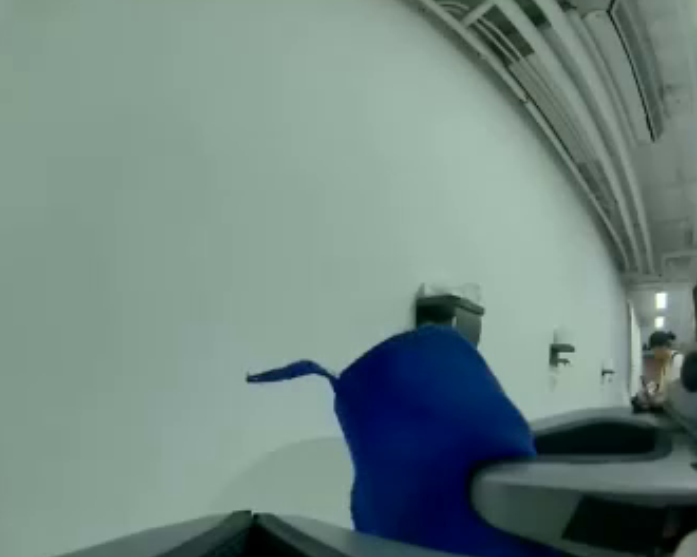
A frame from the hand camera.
### Need the farther of pixel x=178, y=349 and pixel x=58, y=387 from the camera.
pixel x=178, y=349

### Need the farther of pixel x=438, y=311 and pixel x=243, y=304 from the camera.
pixel x=438, y=311

### Need the farther of pixel x=425, y=161 and pixel x=100, y=197 from the camera.
pixel x=425, y=161

### Check whether the distance from the camera to pixel x=182, y=85 is below 40 cm.
no

### How far are pixel x=178, y=349 and pixel x=438, y=311 from each other?
62.7 cm

### how far between pixel x=243, y=304 and pixel x=182, y=85
45.2 cm

